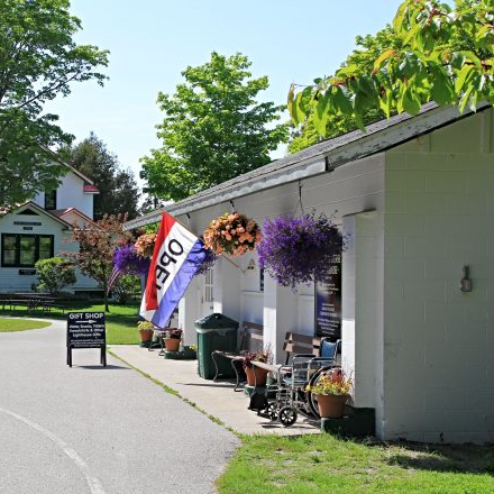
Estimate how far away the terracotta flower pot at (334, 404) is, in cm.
968.8
